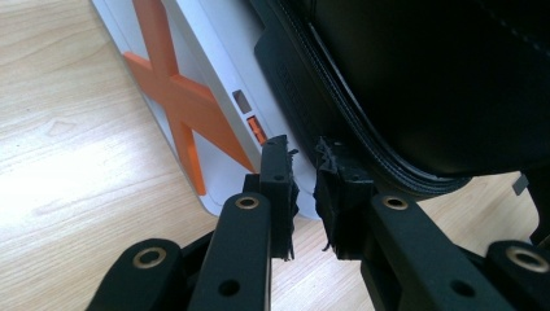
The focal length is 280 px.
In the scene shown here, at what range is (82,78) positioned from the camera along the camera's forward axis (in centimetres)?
24.5

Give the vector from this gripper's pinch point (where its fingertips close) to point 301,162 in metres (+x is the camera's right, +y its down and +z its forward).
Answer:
(0.000, 0.001, -0.007)

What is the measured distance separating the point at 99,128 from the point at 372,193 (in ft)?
0.811

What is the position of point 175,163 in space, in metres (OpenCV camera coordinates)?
(-0.093, 0.008, 0.264)

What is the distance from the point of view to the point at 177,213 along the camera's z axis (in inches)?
10.11

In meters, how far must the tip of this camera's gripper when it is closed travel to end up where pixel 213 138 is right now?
0.055

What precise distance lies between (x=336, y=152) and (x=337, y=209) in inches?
0.69

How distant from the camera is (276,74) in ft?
0.382

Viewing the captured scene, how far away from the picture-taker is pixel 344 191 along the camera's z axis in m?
0.075

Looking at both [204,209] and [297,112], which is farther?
[204,209]

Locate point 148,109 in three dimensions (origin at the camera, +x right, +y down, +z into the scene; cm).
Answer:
(-11.8, -4.3, 26.3)

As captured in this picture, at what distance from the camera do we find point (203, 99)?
13.6 cm

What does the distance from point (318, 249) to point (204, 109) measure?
0.740 ft

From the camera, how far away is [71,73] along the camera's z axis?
0.242 m

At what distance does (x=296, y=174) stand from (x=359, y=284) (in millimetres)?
277

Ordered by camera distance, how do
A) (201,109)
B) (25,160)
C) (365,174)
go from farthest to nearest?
(25,160) > (201,109) > (365,174)

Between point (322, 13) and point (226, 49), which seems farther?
point (226, 49)

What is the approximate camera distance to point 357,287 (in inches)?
12.65

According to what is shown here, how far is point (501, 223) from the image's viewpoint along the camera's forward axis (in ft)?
1.489

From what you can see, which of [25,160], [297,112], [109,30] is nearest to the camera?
[297,112]

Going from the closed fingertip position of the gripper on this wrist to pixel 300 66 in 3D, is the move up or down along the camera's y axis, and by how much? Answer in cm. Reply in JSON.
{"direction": "up", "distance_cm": 3.5}

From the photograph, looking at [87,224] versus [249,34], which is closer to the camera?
[249,34]

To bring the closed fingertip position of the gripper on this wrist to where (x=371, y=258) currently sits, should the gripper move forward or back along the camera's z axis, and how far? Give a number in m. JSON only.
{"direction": "back", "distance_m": 0.035}

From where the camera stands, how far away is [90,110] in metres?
0.243

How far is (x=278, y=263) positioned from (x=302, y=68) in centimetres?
23.4

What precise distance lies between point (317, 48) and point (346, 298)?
299mm

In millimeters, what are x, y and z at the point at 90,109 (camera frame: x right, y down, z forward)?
(-161, -40, 243)
